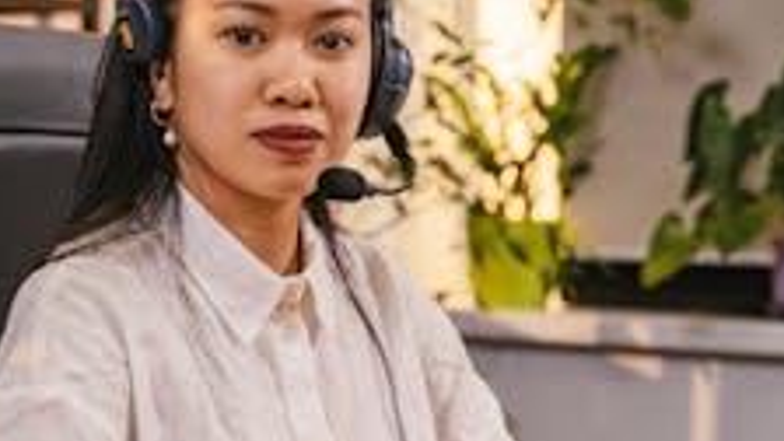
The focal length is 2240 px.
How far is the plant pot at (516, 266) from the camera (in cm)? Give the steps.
Edges: (468, 261), (566, 261)
Physical size ≈ 15.9 cm
Size in pixels = 566 - 468 = 98 px
Distance = focal length · physical size / size in pixels = 2240 · 15.9 / 98 = 363.4 cm
